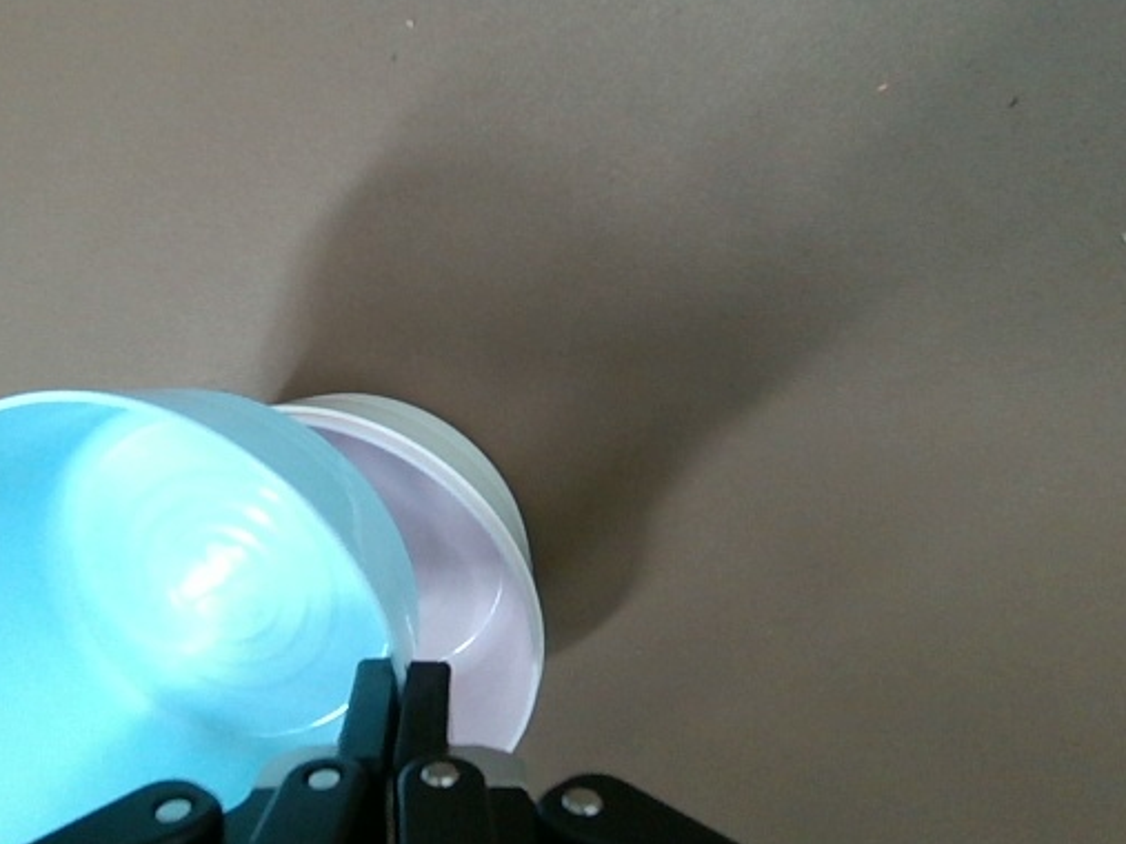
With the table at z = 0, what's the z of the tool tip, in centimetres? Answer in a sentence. The drop is 8.3 centimeters.
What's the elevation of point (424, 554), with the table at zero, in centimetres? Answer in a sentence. Its height is 1.7 centimeters.
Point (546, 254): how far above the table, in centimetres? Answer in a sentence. Its height is 0.0 centimeters.
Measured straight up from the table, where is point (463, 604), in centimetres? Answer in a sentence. It's 1.9 centimeters up.
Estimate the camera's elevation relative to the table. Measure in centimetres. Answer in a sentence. It's 21.8 centimeters up.
